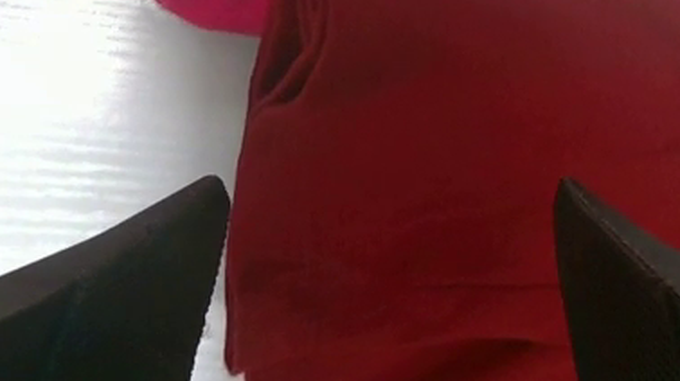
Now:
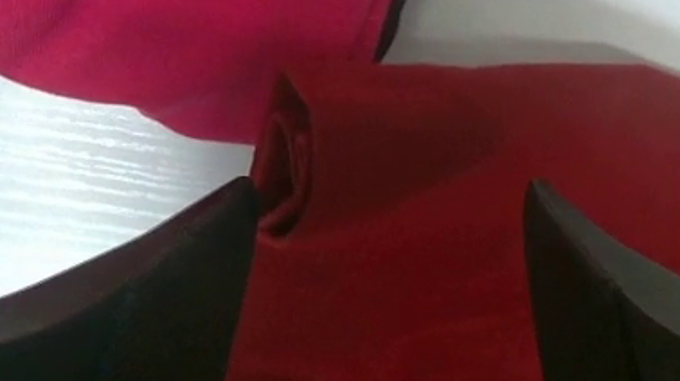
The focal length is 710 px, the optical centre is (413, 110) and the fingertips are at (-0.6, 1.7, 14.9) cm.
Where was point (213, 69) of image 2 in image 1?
out of view
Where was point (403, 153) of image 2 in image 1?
[406, 22]
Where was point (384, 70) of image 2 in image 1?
out of view
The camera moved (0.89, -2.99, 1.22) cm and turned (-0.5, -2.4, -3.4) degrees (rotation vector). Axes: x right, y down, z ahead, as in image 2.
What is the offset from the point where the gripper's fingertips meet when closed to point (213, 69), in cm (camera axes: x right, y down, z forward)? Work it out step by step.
Same point in image 1: out of view, so can't triangulate
Depth: about 14.7 cm
Right of the camera = (x - centre x) * depth / focal length = (213 - 413) * 14.7 / 710 = -4.1 cm
Down from the camera = (y - centre y) * depth / focal length = (69 - 110) * 14.7 / 710 = -0.8 cm
Offset = (right, down, depth) - fingertips = (-4.1, -0.8, 14.7) - (-0.6, 1.7, 14.9) = (-3.5, -2.5, -0.2) cm
Is that point where the fingertips would close? no
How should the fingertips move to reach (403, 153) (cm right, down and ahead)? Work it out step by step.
Same point in image 1: (406, 22)
Lens distortion: small
Corrected for the turn = (406, 22) rotated by (0.5, 2.4, 3.4) degrees = (441, 16)
Disparity in y = 16 - 153 = -137 px
Pixels from centre = 16 - 110 = -94 px
Depth = (focal length * move down - pixels from centre * move ahead) / disparity = (710 * (-2.99) - (-94) * 1.22) / (-137) = (-2122.9 - (-114.68)) / (-137) = -2008.22 / (-137) = 14.7 cm
Right of the camera = (x - centre x) * depth / focal length = (403 - 413) * 14.7 / 710 = -0.2 cm
Down from the camera = (y - centre y) * depth / focal length = (153 - 110) * 14.7 / 710 = 0.9 cm
Offset = (right, down, depth) - fingertips = (-0.2, 0.9, 14.7) - (-0.6, 1.7, 14.9) = (0.4, -0.8, -0.2) cm
Is that point where the fingertips would close? yes
